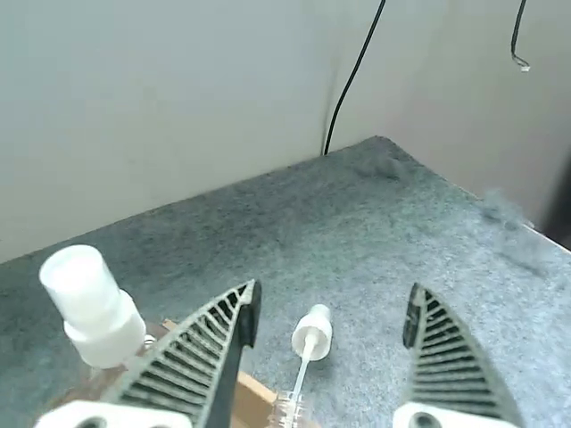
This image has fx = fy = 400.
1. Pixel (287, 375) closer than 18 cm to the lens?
no
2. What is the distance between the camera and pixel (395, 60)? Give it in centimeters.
~42.2 cm
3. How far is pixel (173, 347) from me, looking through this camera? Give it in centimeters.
~9.6 cm
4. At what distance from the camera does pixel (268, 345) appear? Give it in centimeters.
~26.4 cm
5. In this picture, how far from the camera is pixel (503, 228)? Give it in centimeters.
~34.8 cm
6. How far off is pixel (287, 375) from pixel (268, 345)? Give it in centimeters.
~2.5 cm
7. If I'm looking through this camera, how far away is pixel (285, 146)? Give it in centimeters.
~41.7 cm
